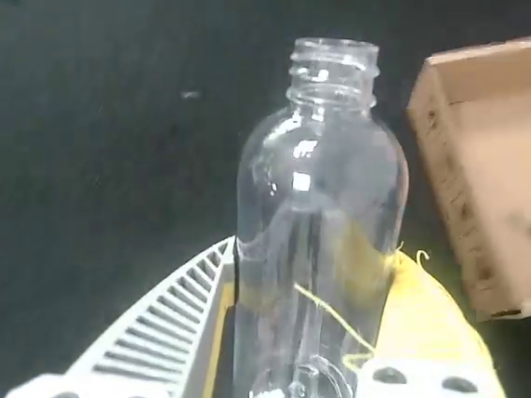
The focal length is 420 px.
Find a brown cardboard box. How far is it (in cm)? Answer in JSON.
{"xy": [503, 113], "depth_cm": 30.3}
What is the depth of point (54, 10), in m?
0.353
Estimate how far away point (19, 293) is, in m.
0.258
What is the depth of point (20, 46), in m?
0.339
